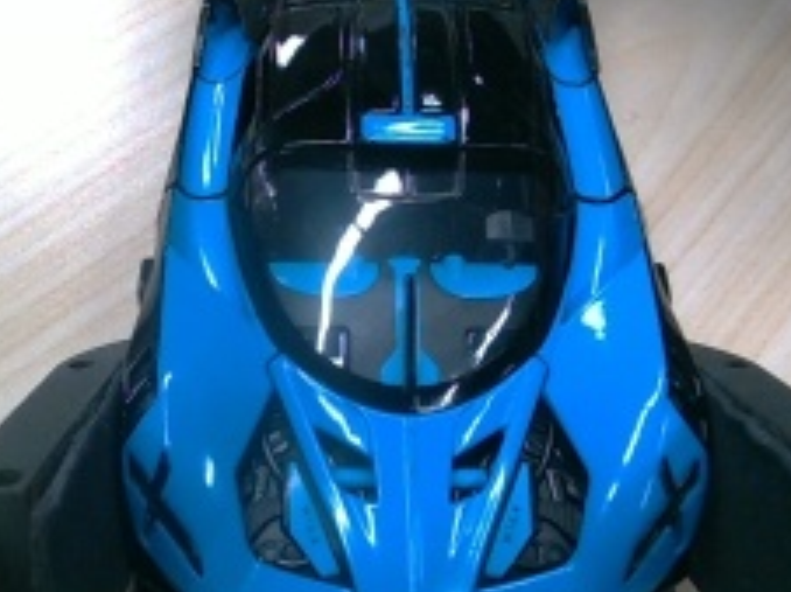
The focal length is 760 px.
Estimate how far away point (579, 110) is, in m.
0.099
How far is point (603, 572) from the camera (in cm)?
7.2
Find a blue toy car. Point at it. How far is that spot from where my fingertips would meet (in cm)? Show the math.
Where the fingertips would meet: pixel (390, 394), depth ≈ 11.4 cm
Blue toy car: pixel (414, 425), depth ≈ 7.7 cm
Forward = object depth − fingertip depth = 7.7 − 11.4 = -3.7 cm
Right of the fingertips ≈ -0.1 cm
Down from the fingertips ≈ 0.1 cm
Distance = √(forward² + right² + down²) = √((-3.7)² + (-0.1)² + 0.1²) = 3.7 cm
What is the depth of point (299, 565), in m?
0.073
